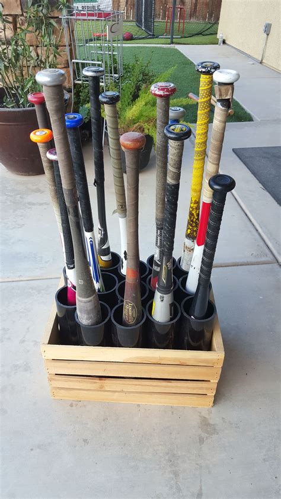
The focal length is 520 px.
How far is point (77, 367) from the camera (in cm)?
134.6
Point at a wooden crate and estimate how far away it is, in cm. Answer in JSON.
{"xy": [131, 372], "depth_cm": 134.5}
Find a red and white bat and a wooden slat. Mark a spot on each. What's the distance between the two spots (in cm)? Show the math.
Red and white bat: pixel (212, 165), depth ≈ 121.0 cm
Wooden slat: pixel (132, 355), depth ≈ 130.6 cm
Gap across the image ≈ 50.2 cm
Depth gap = 130.6 - 121.0 = 9.6 cm
Distance = √(gap across the image² + depth gap²) = √(50.2² + 9.6²) = 51.1 cm
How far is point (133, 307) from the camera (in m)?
1.296
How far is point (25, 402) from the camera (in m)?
1.457
